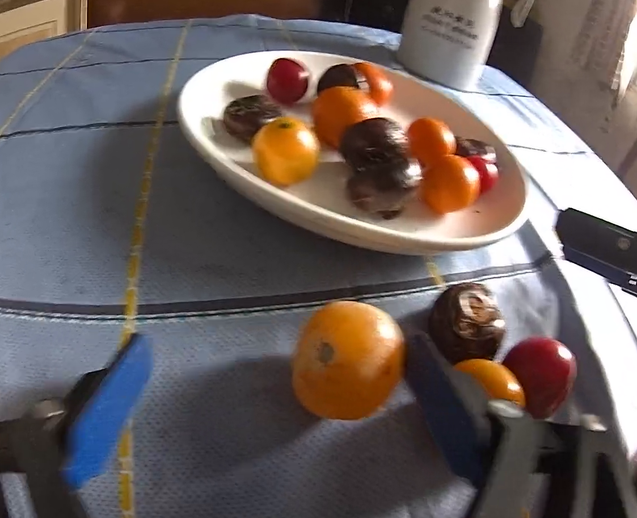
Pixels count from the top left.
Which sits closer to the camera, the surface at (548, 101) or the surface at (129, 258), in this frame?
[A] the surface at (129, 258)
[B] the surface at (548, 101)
A
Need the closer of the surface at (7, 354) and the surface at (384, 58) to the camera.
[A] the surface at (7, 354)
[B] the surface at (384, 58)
A
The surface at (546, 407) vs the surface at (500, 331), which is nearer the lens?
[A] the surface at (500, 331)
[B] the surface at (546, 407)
B
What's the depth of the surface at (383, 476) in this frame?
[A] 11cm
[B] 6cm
A
